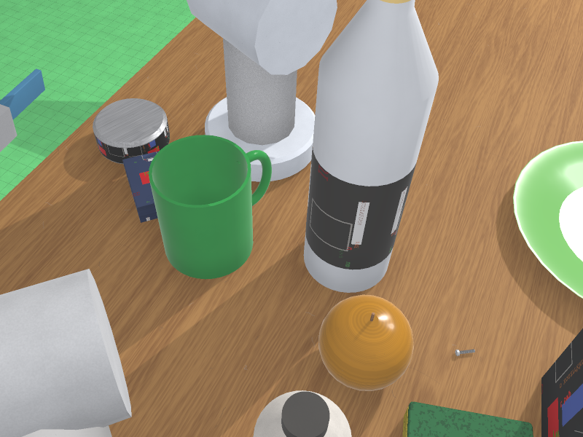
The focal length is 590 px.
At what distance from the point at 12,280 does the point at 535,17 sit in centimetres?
82.4

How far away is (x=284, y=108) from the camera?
0.640m

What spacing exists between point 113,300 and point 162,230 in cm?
8.5

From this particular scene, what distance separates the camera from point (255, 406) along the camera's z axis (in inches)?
20.03

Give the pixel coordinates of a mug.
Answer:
(205, 180)

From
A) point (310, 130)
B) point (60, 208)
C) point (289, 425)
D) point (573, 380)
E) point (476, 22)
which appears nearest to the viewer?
point (289, 425)

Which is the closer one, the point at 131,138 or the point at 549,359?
the point at 549,359

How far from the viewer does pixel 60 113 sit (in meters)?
2.129

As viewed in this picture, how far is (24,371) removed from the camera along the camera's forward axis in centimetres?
23.1

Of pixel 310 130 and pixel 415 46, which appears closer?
pixel 415 46

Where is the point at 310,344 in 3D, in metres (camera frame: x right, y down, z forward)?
(0.017, 0.117, 0.549)

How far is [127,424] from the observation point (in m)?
0.495

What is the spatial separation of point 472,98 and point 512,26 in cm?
20.0

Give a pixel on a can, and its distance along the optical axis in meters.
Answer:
(130, 129), 0.676 meters

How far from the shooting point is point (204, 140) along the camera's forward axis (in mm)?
567

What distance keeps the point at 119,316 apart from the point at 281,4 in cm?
32.2

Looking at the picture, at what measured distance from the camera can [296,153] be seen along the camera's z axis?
2.172ft

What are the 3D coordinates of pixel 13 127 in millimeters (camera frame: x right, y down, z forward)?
(-250, -82, 533)

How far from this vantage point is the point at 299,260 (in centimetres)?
60.9
